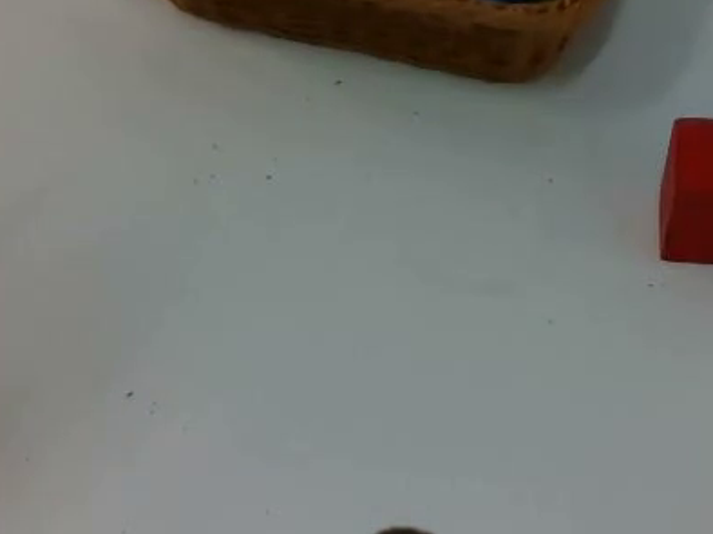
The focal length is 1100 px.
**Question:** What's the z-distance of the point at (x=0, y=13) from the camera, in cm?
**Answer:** Estimated at 69.3 cm.

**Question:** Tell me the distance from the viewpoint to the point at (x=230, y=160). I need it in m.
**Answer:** About 0.590 m from the camera.

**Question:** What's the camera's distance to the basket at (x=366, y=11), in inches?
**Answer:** 23.8 in.

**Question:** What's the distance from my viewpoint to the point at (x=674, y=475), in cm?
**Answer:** About 44.5 cm.

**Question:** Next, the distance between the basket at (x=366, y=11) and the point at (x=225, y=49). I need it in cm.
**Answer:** That's roughly 9.8 cm.

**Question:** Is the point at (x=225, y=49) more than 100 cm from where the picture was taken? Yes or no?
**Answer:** no

